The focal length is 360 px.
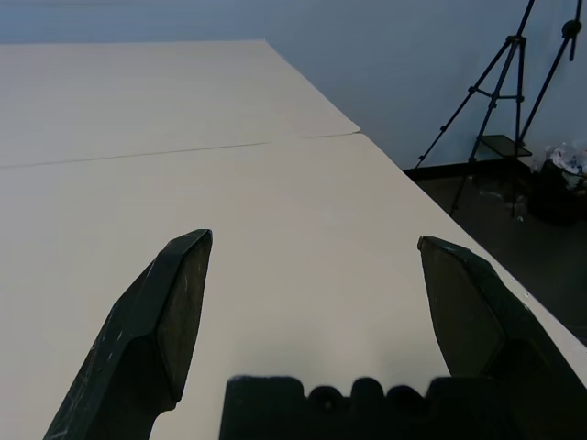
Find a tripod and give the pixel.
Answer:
(520, 82)

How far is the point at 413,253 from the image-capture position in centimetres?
25.7

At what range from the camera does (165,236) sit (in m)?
0.279
